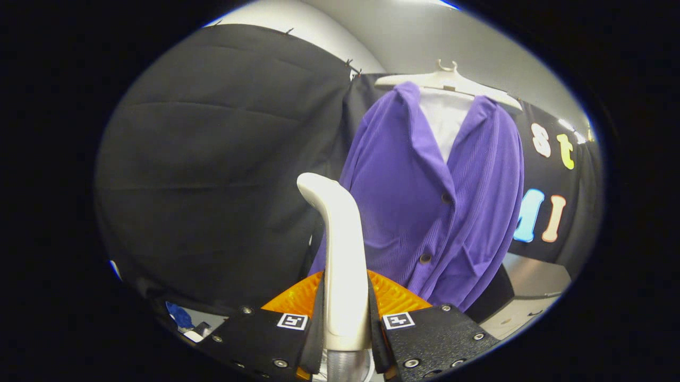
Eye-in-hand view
The scene depth at pixel column 383, row 235 is 31.0 centimetres.
From the viewpoint of this photo, the white shirt at column 443, row 122 is 26.8 centimetres away.
The scene depth at the white garment steamer at column 342, row 249 is 12.1 centimetres.
